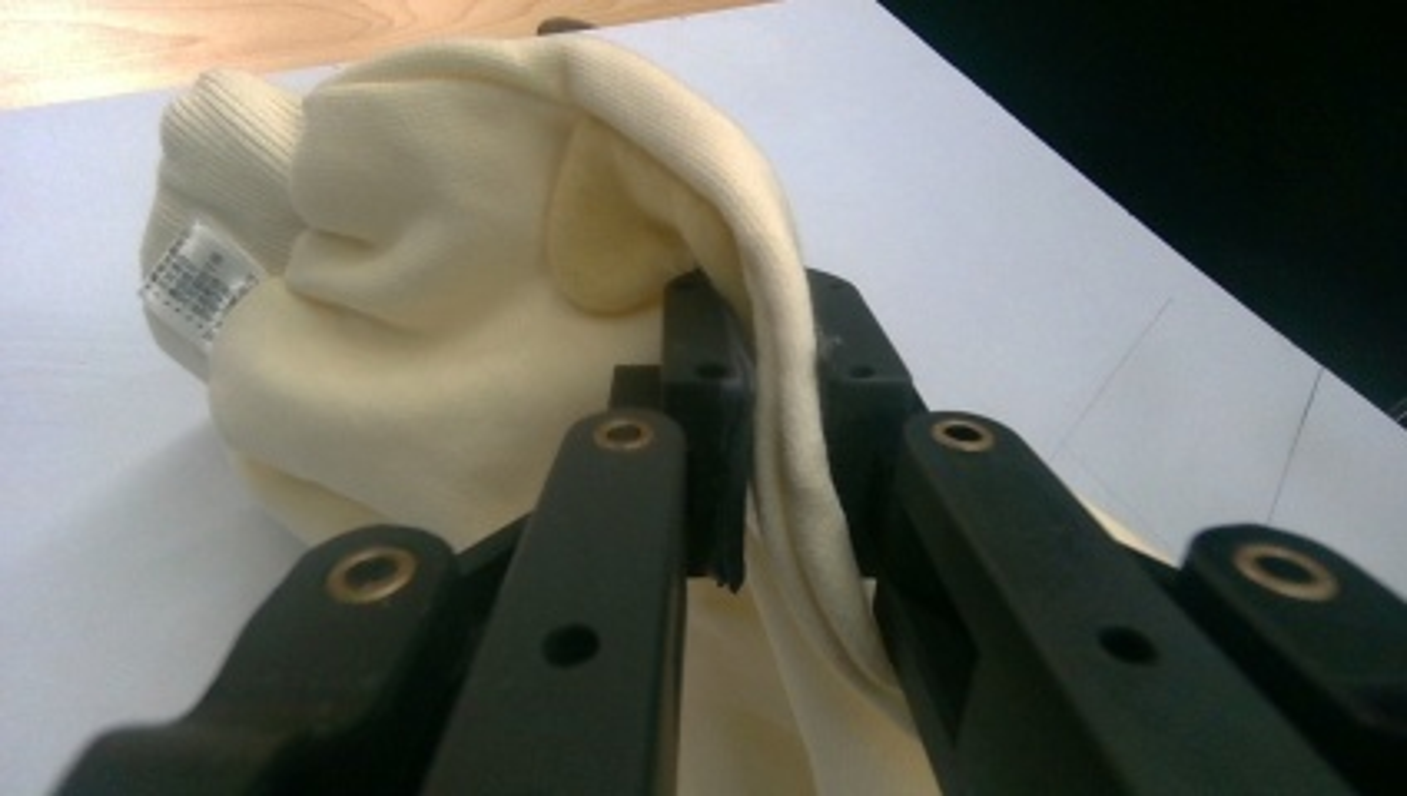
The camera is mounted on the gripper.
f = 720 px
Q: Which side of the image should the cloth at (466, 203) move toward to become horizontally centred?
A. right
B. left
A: A.
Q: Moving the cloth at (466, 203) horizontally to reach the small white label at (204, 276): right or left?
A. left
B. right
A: A.
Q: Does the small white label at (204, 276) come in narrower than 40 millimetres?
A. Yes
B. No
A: A.
